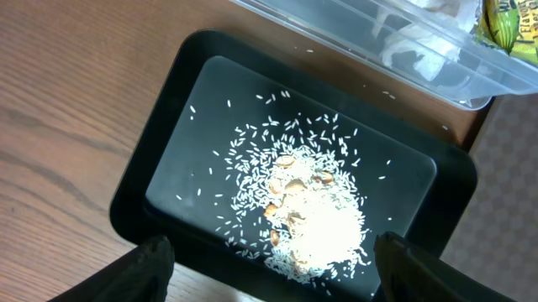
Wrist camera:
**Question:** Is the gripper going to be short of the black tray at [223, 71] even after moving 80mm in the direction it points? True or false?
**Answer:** True

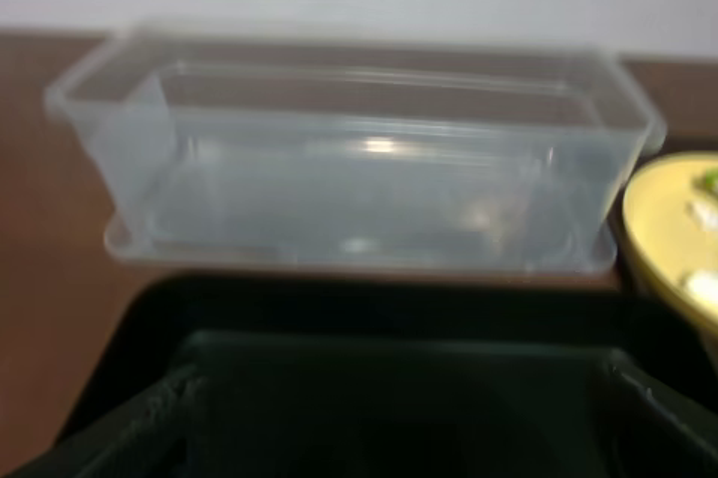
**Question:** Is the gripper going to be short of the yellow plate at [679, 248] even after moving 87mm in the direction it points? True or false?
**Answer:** True

